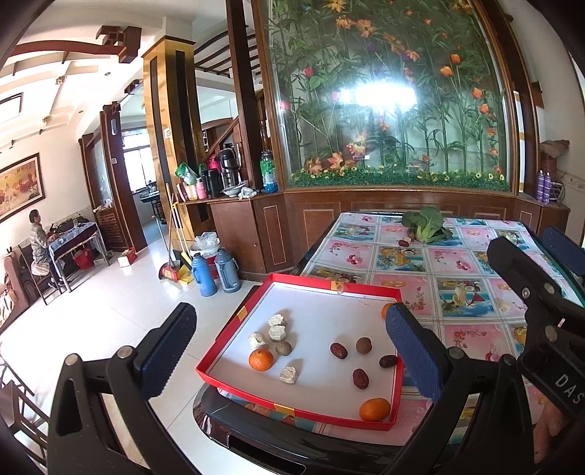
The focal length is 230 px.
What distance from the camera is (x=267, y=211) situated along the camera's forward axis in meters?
1.616

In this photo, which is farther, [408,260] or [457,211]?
[457,211]

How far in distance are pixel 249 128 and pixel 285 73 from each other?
0.505 meters

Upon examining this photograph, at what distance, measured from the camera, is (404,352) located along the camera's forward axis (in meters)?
0.080

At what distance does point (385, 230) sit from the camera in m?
0.670

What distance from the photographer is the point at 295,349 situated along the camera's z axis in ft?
0.991

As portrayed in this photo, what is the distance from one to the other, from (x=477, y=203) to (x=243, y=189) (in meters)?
1.652

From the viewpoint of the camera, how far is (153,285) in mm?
1964

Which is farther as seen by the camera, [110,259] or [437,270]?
[110,259]

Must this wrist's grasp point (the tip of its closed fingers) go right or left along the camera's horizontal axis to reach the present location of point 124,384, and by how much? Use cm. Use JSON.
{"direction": "left", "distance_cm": 4.9}

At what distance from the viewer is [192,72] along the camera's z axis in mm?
1668

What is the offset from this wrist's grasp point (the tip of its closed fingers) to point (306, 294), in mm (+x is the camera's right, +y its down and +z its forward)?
(32, 68, 293)

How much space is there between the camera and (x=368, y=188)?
135.9 centimetres

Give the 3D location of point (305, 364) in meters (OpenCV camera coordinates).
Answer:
(0.022, 0.169, 0.276)

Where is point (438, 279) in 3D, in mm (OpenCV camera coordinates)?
(319, 83, 402)

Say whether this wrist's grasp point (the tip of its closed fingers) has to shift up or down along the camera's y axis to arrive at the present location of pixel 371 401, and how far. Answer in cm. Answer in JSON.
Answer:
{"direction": "down", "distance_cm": 14.0}

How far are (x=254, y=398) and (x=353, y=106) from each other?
1.553 meters

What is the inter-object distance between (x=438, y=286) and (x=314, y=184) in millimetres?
1263

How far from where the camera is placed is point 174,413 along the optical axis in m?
0.759

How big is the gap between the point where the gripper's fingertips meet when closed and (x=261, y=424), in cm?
19.5

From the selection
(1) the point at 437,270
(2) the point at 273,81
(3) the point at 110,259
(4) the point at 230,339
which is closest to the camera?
(4) the point at 230,339

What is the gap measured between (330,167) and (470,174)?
1007 mm

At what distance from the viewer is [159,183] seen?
1.943 metres

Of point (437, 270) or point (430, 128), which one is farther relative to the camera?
point (430, 128)

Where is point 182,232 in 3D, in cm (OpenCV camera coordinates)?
(-103.8, -8.5, 201.2)

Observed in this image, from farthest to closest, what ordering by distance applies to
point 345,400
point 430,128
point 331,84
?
point 331,84
point 430,128
point 345,400

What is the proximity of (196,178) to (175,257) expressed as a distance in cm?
94.9
